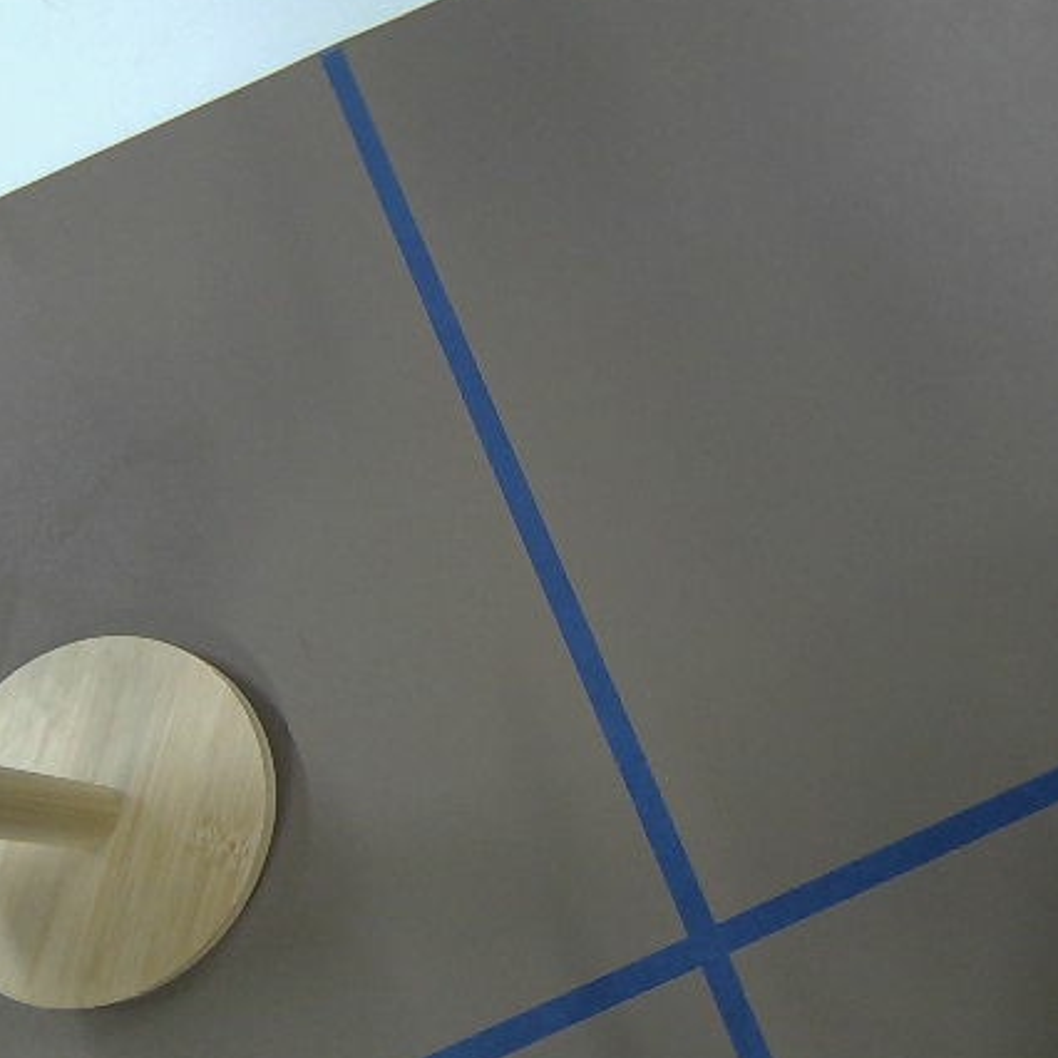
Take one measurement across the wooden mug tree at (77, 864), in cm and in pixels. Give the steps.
Physical size ≈ 12.6 cm
Edges: (38, 659), (105, 1005)
Apparent size = √((105 - 38)² + (1005 - 659)²) = 352 px
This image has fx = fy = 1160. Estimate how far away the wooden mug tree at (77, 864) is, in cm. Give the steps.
Distance from the camera = focal length · physical size / apparent size = 1160 · 12.6 / 352 = 41.5 cm
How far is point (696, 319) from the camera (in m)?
0.448
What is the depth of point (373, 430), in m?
0.450
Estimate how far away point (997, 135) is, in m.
0.455
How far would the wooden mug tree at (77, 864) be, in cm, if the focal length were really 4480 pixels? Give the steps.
Distance from the camera = focal length · physical size / apparent size = 4480 · 12.6 / 352 = 160.4 cm
